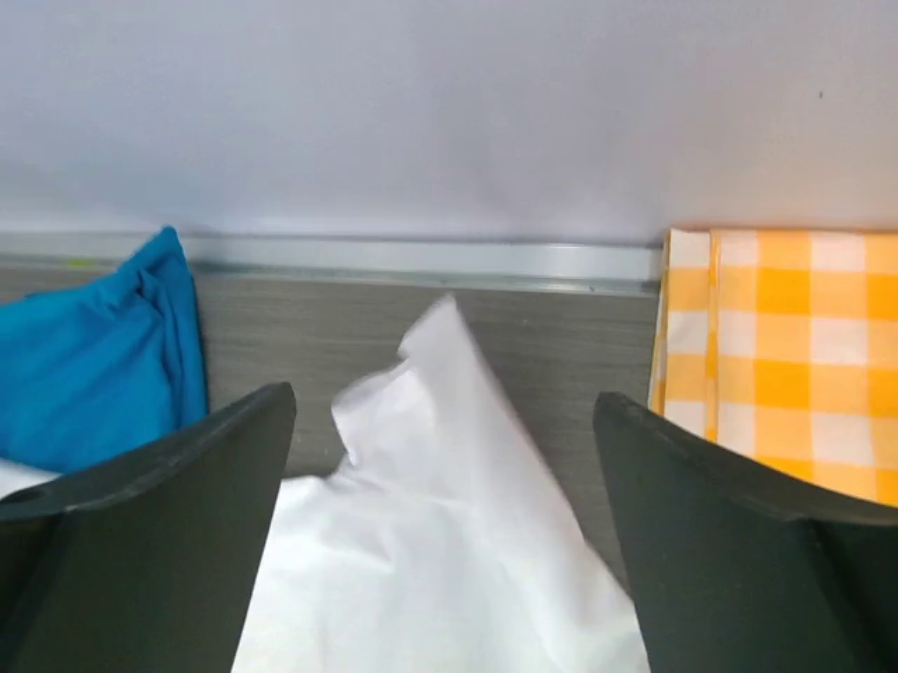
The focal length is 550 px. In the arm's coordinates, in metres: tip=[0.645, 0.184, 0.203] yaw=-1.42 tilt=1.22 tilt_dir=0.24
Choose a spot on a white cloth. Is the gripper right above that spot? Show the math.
White cloth: pixel (438, 557)
Where the gripper would land: (514, 466)
Offset right in the picture ≈ -0.044 m
Offset up in the picture ≈ -0.048 m
Picture right, in the arm's axes = (cos(yaw), sin(yaw)) = (cos(-1.42), sin(-1.42)) = (0.150, -0.989)
Picture up, in the arm's axes = (-sin(yaw), cos(yaw)) = (0.989, 0.150)
Move = offset right × picture right + offset up × picture up = -0.044 × (0.150, -0.989) + (-0.048) × (0.989, 0.150) = (-0.054, 0.036) m
Goal = tip + move = (0.645, 0.184) + (-0.054, 0.036) = (0.591, 0.220) m
Distance to move = √((-0.054)² + 0.036²) = 0.065 m
Lined up (within 0.02 m)? 0.065 ≥ 0.02, so no
